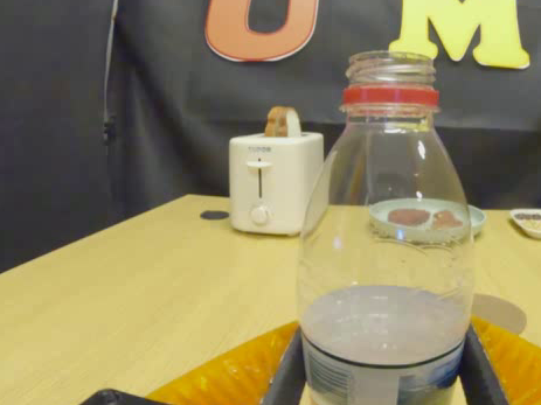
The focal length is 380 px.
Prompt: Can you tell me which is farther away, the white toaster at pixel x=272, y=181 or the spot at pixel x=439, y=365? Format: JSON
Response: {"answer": "white toaster at pixel x=272, y=181"}

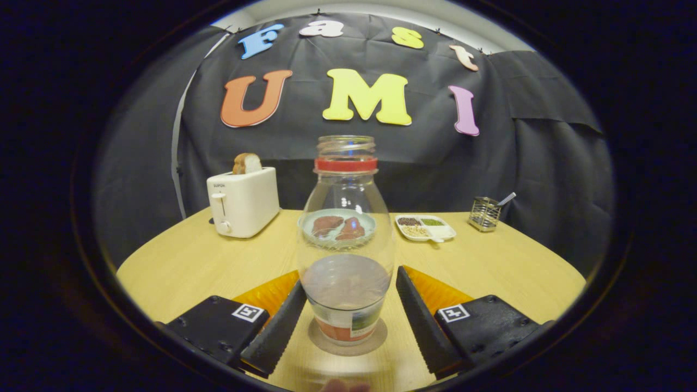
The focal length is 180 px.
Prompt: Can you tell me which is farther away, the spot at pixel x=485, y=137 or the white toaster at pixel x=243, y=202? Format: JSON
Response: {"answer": "spot at pixel x=485, y=137"}

